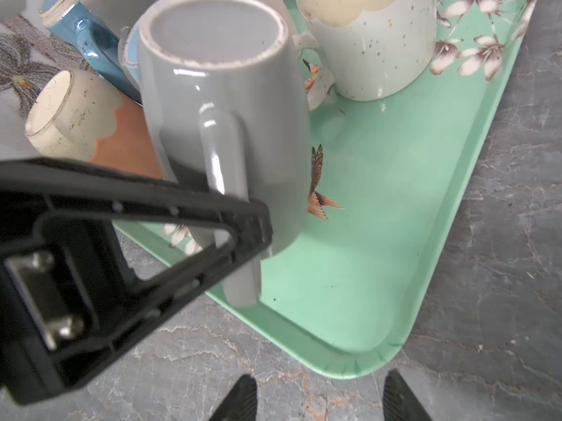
If a tool must reach the handle @ x=217, y=124 from the side not facing the light blue mug @ x=69, y=21, is that right or left, from the camera's view?
right

Would rotating the camera to the left push the light blue mug @ x=69, y=21 further from the centre of view?
no

